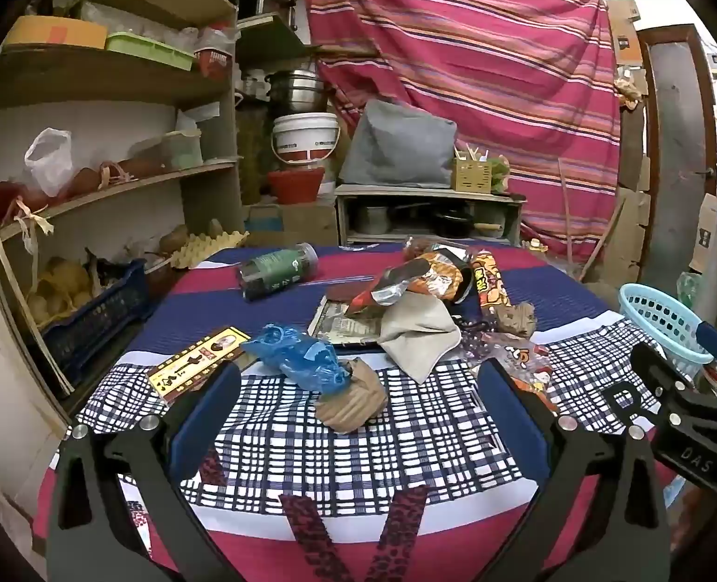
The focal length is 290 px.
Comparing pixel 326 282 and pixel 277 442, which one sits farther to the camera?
pixel 326 282

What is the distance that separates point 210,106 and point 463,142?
45.74 inches

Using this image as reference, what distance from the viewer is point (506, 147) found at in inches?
48.55

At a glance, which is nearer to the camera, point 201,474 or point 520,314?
point 201,474

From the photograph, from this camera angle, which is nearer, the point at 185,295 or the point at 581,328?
the point at 581,328

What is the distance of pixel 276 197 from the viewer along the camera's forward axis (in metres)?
1.133

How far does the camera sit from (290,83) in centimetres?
98.3

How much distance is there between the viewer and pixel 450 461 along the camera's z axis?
0.179 meters

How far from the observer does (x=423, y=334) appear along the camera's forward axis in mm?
285

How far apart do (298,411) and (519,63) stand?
5.629 feet

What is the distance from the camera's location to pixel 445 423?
21.2 centimetres

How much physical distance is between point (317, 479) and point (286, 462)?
0.093 feet

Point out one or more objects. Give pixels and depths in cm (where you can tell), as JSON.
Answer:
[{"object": "crumpled brown paper", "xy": [352, 400], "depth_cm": 20.7}, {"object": "blue plastic bag", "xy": [297, 355], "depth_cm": 22.0}, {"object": "dark bottle", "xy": [278, 270], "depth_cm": 41.8}, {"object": "blue crate", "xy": [96, 312]}, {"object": "beige cloth", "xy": [417, 330], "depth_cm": 28.6}, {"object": "cloth-covered table", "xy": [404, 451], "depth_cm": 19.2}]

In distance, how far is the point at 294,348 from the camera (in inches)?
9.11

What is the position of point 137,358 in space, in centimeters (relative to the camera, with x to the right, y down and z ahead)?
(-26.8, 8.4, 26.8)

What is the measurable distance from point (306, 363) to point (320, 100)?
4.171ft

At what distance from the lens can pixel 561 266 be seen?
56.10 inches

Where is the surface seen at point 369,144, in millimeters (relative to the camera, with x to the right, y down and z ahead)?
(46, -613, 1095)
